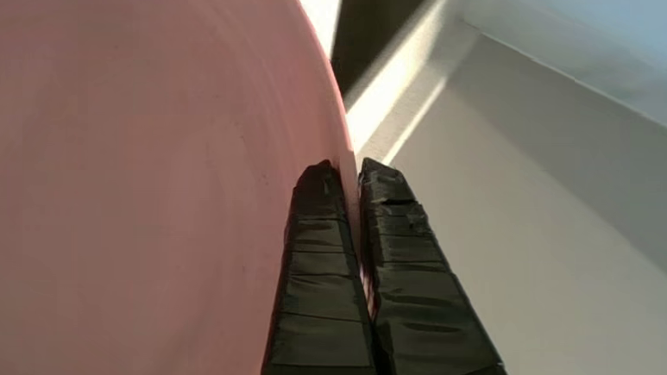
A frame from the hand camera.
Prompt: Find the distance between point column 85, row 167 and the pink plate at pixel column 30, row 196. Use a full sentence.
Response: Between point column 85, row 167 and the pink plate at pixel column 30, row 196, the distance is 2.7 centimetres.

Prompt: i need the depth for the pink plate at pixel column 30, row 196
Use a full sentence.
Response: The pink plate at pixel column 30, row 196 sits 20.0 centimetres from the camera.

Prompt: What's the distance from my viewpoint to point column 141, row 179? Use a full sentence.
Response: The range from the camera to point column 141, row 179 is 18.9 centimetres.

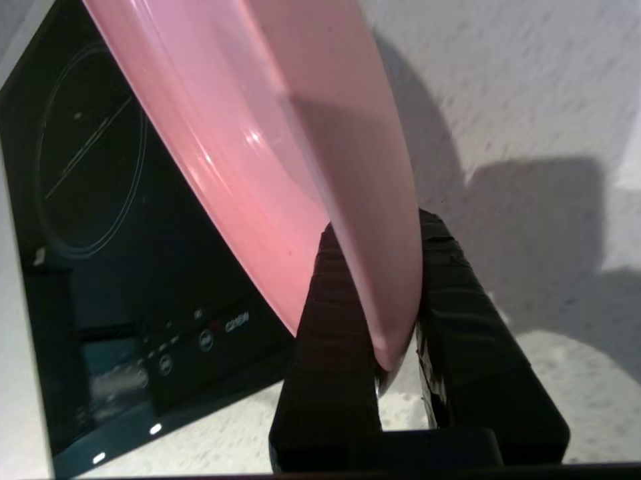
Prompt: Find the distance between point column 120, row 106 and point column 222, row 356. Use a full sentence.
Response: Between point column 120, row 106 and point column 222, row 356, the distance is 22.8 centimetres.

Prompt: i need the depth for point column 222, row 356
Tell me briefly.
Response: Point column 222, row 356 sits 27.3 centimetres from the camera.

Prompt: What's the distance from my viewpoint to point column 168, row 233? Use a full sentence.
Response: The range from the camera to point column 168, row 233 is 31.4 centimetres.

